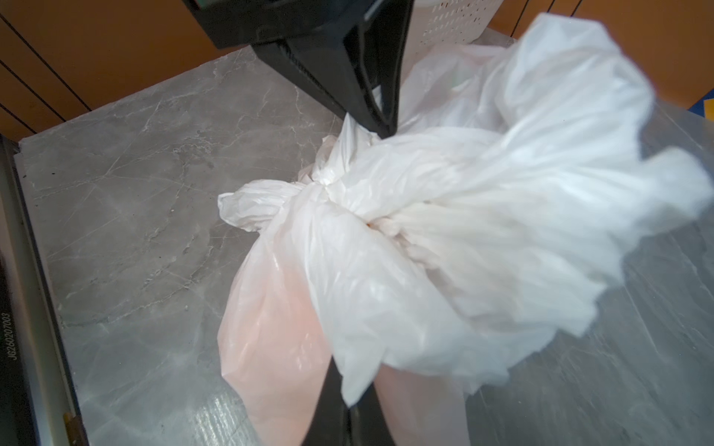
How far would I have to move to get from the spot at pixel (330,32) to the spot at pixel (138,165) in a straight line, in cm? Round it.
34
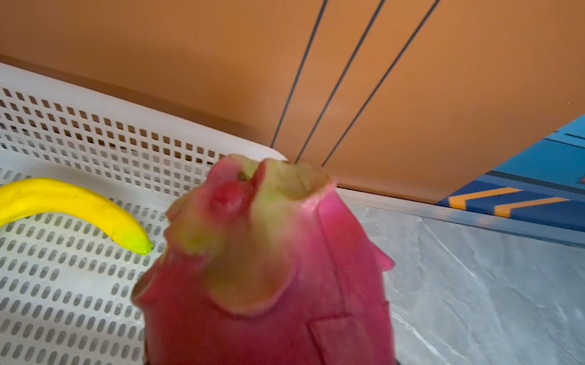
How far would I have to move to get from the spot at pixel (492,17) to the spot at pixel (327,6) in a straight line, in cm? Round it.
12
